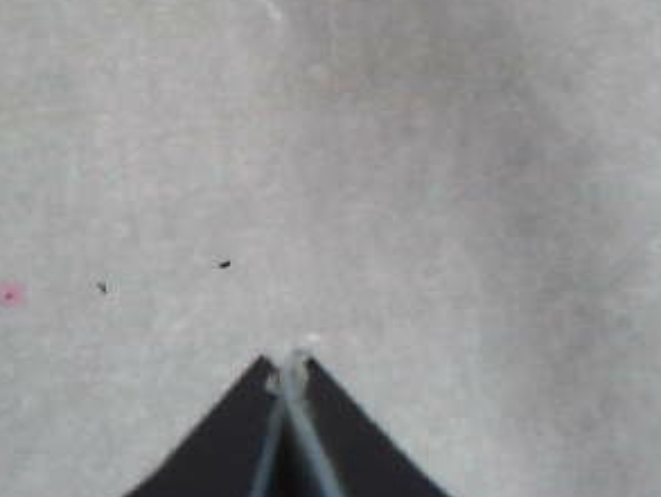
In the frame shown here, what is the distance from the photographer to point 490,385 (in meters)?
0.449

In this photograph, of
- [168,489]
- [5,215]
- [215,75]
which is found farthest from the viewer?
[215,75]

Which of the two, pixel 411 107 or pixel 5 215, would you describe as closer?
pixel 5 215

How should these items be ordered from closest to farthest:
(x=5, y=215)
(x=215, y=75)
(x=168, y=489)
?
(x=168, y=489) → (x=5, y=215) → (x=215, y=75)

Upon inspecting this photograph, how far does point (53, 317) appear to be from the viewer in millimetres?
413

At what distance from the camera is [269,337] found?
431 millimetres

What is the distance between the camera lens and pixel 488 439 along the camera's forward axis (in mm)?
443

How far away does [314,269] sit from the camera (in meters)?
0.442

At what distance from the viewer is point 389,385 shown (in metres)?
0.439

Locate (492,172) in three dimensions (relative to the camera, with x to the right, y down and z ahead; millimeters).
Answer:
(75, -35, 471)

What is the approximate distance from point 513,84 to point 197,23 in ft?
0.500

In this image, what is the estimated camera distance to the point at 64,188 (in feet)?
1.393

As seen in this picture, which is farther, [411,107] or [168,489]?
[411,107]

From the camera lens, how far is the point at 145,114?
43.9cm

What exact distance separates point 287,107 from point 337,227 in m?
0.059

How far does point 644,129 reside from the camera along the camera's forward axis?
19.47 inches

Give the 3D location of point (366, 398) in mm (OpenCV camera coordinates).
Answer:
(15, 63, 435)

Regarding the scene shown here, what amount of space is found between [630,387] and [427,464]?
0.101 meters

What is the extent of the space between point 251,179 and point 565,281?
15.0cm

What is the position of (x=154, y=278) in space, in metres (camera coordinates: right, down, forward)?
(-0.074, 0.013, 0.426)

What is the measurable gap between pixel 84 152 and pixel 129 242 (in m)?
0.044

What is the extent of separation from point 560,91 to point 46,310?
0.849ft
